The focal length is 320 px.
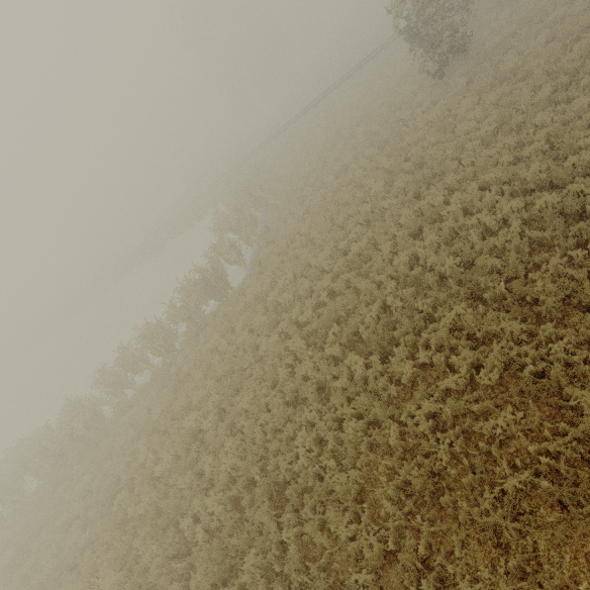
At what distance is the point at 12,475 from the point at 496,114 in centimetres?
2956

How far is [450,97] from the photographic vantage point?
1448 cm

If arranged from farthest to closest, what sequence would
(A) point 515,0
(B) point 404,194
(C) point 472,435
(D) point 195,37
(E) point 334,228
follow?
(D) point 195,37 → (A) point 515,0 → (E) point 334,228 → (B) point 404,194 → (C) point 472,435

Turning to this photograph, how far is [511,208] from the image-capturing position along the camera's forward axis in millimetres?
8875

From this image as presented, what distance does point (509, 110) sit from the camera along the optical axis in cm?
1140

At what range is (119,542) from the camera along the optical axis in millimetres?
9939

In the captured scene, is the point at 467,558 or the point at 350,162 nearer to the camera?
the point at 467,558

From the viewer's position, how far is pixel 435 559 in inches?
220

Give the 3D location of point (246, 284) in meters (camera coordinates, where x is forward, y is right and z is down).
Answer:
(16.33, -2.47, -0.56)

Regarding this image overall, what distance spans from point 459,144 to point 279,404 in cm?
1144

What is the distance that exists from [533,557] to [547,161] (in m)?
9.53

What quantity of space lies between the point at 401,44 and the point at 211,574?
3383cm

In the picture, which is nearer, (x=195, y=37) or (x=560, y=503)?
(x=560, y=503)

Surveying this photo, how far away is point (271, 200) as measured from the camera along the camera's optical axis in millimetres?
21567

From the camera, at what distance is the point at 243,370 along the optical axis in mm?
12401

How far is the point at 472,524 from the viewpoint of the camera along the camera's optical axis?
220 inches

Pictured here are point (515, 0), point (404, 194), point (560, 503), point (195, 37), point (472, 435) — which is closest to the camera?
point (560, 503)

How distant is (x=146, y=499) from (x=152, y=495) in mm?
389

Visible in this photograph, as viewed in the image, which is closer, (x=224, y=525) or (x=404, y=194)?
(x=224, y=525)
